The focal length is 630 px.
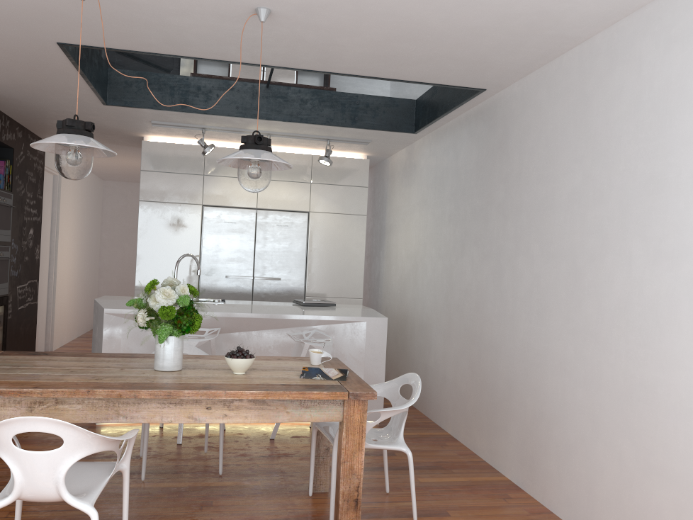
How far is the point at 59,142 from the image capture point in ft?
8.96

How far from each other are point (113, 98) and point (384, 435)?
363 centimetres

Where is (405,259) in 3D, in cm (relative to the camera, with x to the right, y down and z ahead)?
(59, 0, 626)

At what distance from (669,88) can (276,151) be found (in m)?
4.58

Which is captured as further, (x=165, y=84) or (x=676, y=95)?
(x=165, y=84)

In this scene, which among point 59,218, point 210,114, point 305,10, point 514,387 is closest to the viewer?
point 305,10

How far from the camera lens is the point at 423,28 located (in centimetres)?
324

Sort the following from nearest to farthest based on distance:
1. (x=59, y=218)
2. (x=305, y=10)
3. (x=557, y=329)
1. (x=305, y=10)
2. (x=557, y=329)
3. (x=59, y=218)

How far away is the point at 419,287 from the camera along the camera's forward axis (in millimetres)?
5804

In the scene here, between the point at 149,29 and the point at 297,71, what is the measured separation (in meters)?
1.79

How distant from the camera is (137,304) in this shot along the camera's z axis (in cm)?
294

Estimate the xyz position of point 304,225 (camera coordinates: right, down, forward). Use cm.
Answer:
(-45, -37, 677)

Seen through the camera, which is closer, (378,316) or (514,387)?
(514,387)

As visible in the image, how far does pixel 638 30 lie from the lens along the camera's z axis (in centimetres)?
288

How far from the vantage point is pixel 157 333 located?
9.46ft

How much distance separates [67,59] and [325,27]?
72.4 inches

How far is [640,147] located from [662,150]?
0.15 m

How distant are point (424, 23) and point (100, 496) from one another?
9.68 feet

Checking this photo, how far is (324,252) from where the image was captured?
6.81m

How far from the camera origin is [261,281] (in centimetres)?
668

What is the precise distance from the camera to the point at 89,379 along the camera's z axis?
8.75 feet

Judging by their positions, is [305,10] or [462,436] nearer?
[305,10]

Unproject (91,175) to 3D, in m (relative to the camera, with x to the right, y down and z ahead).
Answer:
(-3.96, -1.32, 9.75)
